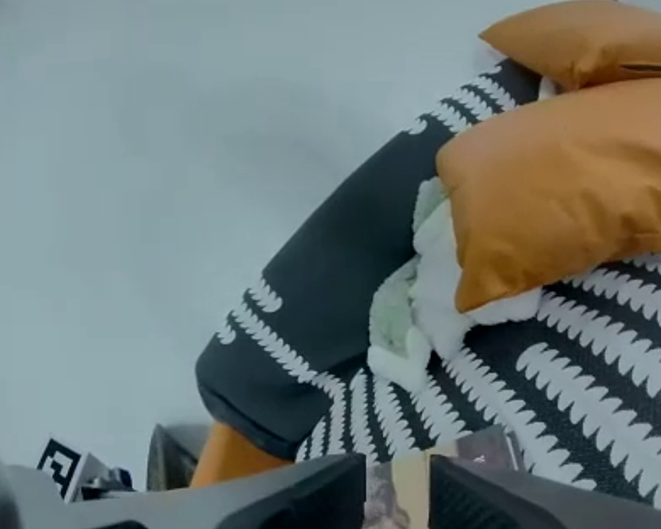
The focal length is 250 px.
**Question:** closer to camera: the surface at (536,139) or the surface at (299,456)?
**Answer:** surface at (536,139)

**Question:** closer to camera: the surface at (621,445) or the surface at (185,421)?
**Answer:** surface at (621,445)

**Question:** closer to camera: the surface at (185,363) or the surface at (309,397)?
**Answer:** surface at (309,397)

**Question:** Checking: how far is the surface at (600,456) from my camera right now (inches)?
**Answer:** 3.6

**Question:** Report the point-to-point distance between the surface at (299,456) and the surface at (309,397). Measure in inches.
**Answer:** 5.7

